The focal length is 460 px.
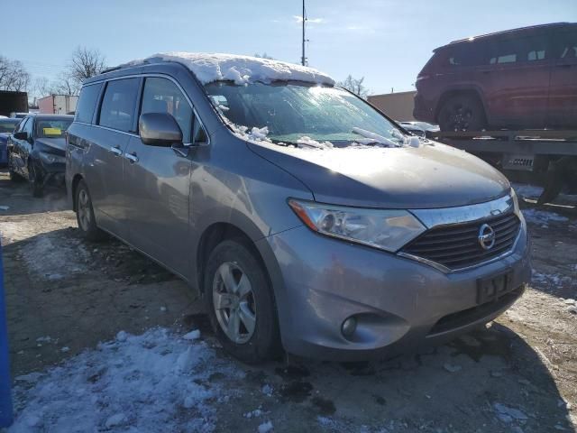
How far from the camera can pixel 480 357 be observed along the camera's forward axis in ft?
9.65

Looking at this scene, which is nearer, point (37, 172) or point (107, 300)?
point (107, 300)

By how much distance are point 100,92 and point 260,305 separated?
353 cm

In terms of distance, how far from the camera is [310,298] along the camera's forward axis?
7.48 feet

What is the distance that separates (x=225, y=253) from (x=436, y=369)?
146 cm

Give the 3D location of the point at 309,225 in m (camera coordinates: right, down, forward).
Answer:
(0.10, 0.05, 2.28)

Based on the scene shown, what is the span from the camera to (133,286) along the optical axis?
4109 mm

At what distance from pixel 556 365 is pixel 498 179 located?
121 centimetres

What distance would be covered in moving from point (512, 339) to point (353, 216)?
175 centimetres

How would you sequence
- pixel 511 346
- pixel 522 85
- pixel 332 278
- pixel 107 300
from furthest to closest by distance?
pixel 522 85 → pixel 107 300 → pixel 511 346 → pixel 332 278

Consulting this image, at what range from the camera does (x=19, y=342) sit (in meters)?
3.08

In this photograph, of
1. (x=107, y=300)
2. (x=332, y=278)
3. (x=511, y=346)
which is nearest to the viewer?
(x=332, y=278)

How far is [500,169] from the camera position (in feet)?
25.5

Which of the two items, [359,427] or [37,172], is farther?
[37,172]

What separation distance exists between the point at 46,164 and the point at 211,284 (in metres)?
6.48

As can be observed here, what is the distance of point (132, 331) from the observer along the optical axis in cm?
323

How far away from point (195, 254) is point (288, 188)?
40.3 inches

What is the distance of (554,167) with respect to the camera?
22.6 ft

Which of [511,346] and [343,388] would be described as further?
[511,346]

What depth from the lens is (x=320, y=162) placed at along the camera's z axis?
8.18 ft

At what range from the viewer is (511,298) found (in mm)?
2770

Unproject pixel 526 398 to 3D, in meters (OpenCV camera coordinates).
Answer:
(1.30, 0.99, 2.52)

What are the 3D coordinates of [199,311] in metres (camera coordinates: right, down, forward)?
(-0.68, 0.73, 3.55)
